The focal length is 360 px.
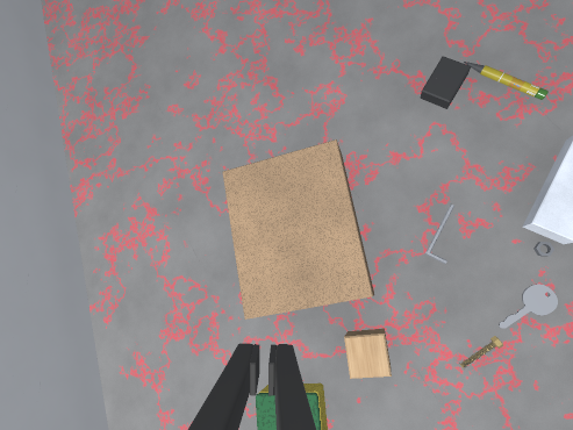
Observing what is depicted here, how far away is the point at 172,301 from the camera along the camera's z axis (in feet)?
1.410

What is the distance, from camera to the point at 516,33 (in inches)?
14.86

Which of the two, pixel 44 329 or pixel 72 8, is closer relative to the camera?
pixel 44 329

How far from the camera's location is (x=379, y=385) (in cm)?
35.5

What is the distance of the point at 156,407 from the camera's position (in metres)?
0.413

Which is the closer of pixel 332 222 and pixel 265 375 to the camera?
pixel 332 222

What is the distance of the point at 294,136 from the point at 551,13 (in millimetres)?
294

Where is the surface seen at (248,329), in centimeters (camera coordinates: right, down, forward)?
(-4.2, 12.7, 40.0)

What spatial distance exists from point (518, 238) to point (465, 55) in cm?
20.3

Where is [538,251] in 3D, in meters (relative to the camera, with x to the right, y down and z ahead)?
(0.234, 0.034, 0.333)

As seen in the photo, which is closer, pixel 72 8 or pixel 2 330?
pixel 2 330

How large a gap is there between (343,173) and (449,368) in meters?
0.212

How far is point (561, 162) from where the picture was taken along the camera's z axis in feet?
1.067

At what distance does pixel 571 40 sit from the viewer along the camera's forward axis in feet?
1.188

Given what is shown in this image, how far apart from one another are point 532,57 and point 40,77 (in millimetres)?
685

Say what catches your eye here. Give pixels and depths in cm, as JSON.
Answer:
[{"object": "cube", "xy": [367, 353], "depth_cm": 32.8}, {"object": "hex key", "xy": [437, 235], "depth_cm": 36.1}, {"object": "bolt", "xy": [482, 351], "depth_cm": 33.1}, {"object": "box", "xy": [295, 233], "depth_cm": 35.4}, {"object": "block", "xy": [561, 195], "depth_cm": 31.9}, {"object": "nut", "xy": [548, 245], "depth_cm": 33.3}]

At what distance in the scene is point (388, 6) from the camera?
42.1cm

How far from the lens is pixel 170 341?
422 millimetres
